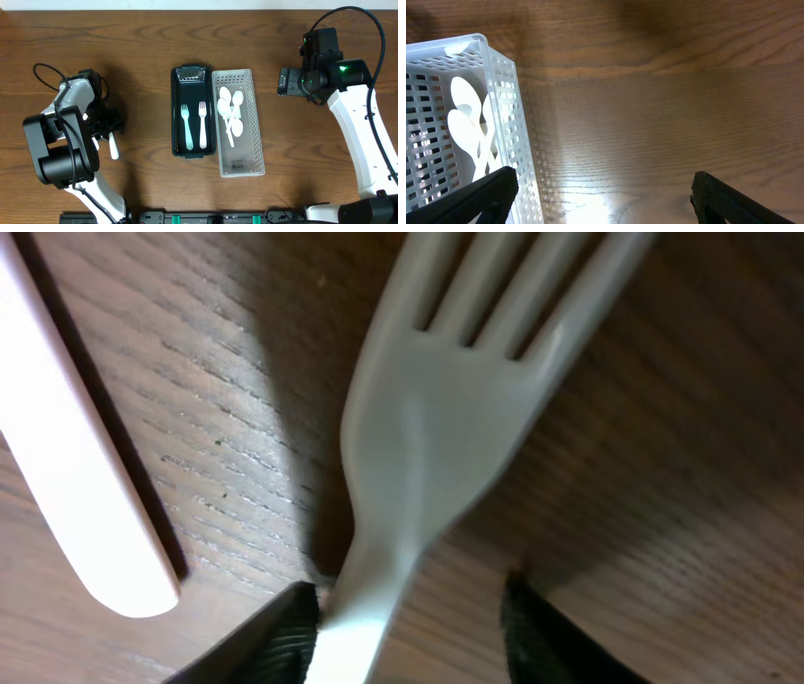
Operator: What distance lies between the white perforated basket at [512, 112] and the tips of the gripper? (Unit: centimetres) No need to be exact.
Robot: I'd put it at 19 cm.
